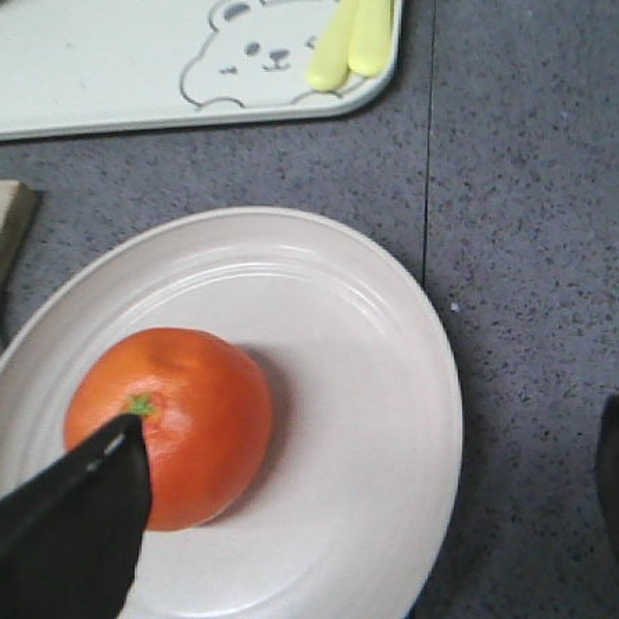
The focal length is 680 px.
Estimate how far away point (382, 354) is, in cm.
27.3
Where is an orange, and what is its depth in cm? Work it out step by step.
Position in the image: (197, 390)
Opposite edges: (107, 350), (245, 489)
Apparent span = √((245 - 107)² + (489 - 350)²) = 196 px
Physical span ≈ 7.0 cm
Depth = focal length · physical span / apparent span = 680 · 7.0 / 196 = 24.3 cm
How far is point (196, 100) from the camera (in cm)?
38.1
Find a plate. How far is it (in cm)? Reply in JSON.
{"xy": [336, 529], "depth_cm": 24.9}
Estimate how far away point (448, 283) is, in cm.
29.3
